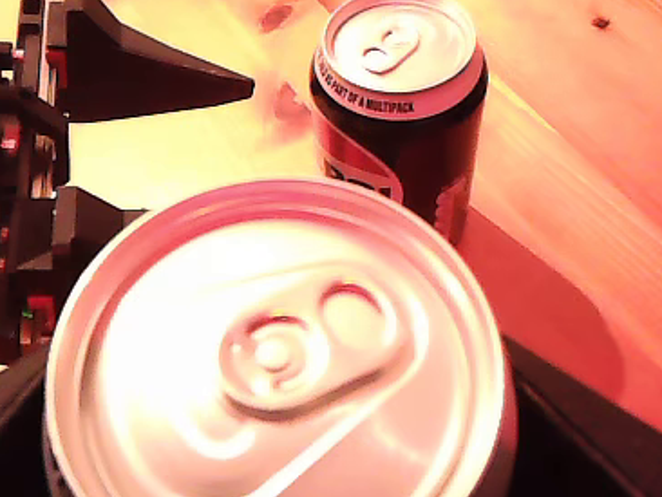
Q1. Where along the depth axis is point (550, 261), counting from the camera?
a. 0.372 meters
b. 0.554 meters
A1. a

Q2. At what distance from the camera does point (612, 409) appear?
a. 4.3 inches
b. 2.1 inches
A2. a

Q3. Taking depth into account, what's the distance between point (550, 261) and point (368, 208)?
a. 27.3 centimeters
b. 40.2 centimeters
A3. a

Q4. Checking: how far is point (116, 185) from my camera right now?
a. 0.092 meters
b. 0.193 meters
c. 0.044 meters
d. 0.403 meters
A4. d

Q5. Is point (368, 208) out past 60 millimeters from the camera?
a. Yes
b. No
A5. a

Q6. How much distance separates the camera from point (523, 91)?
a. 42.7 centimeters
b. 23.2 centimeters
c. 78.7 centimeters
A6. a

